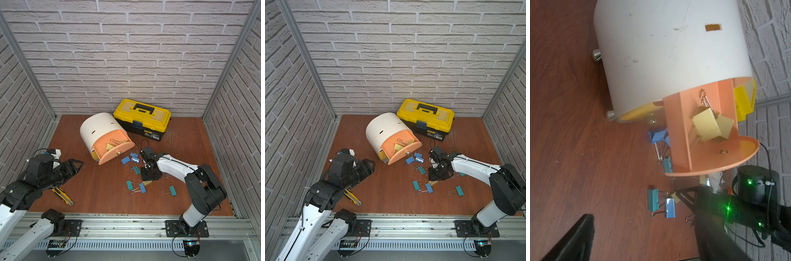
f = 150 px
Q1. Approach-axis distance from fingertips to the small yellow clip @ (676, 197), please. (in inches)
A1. Approximately 10.1 in.

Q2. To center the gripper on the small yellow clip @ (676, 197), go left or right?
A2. Right.

